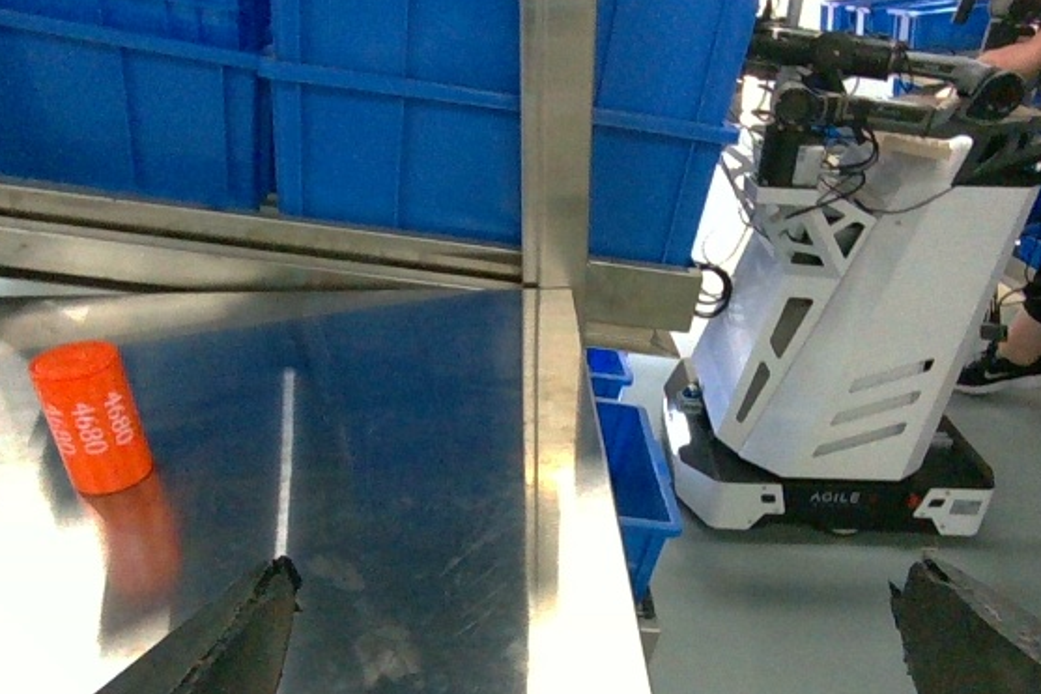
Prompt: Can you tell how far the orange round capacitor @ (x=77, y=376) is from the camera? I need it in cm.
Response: 41.6

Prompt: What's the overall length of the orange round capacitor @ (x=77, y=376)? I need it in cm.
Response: 9.0

